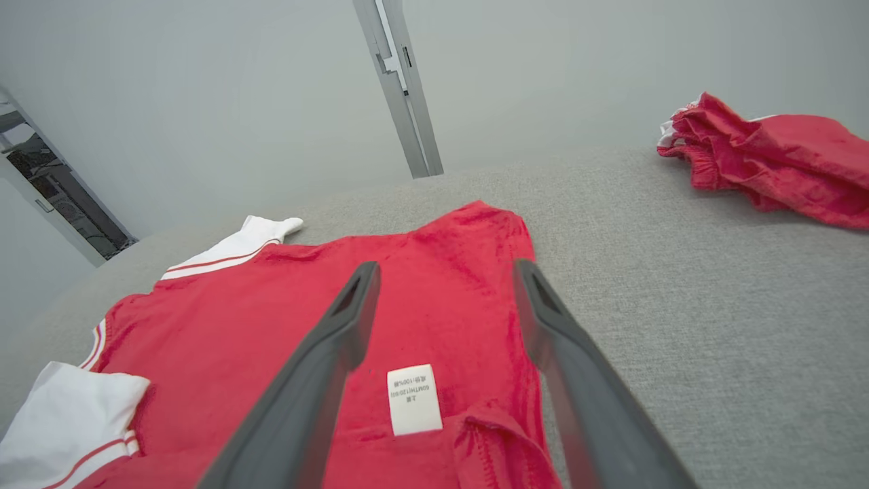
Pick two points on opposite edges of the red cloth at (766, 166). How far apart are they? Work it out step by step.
Real span ≈ 7.1 cm
Opposite edges: (758, 209), (777, 115)
Apparent span = √((777 - 758)² + (209 - 115)²) = 96 px
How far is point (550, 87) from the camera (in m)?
0.629
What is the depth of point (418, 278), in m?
0.268
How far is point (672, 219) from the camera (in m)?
0.260
